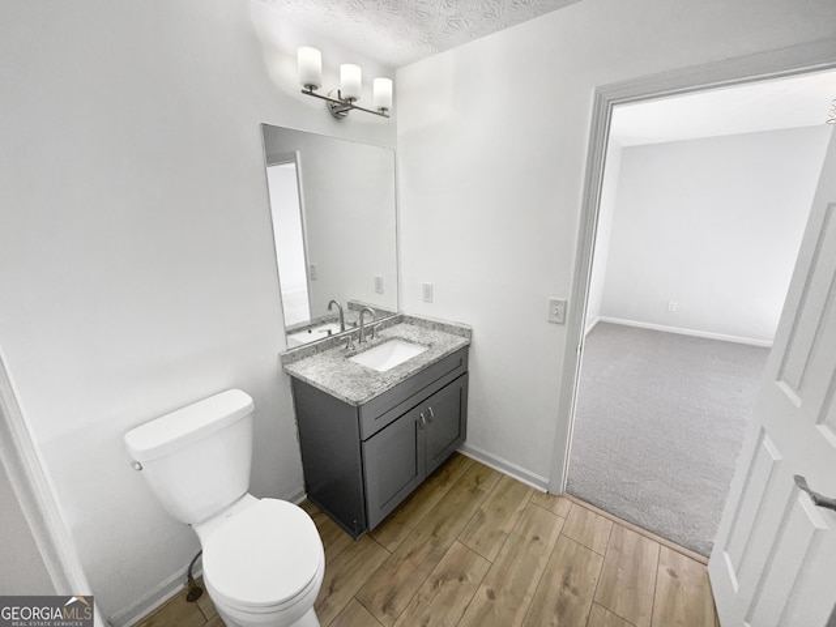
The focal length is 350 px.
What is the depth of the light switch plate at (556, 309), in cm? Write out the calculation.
Edges: (557, 298), (557, 324)
True span ≈ 12.8 cm
Apparent span = 324 − 298 = 26 px
Depth = focal length × true span ÷ apparent span = 350 × 12.8 ÷ 26 = 172.3 cm
